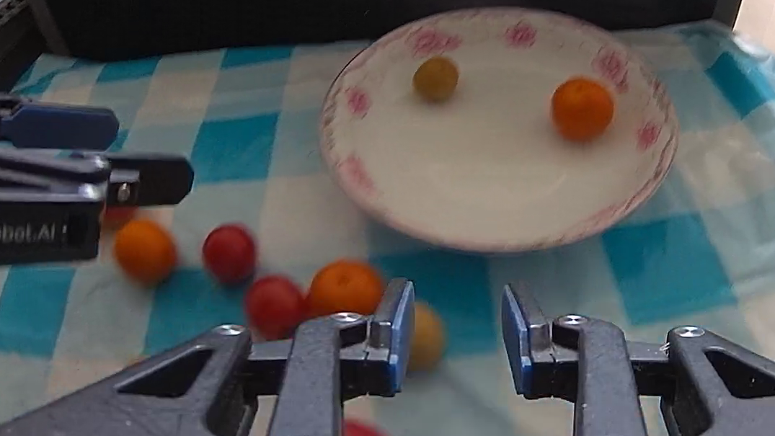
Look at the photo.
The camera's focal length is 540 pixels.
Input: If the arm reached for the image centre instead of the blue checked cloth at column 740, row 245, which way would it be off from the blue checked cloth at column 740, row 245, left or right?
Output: left
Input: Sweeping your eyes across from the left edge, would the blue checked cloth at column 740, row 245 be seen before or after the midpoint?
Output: after
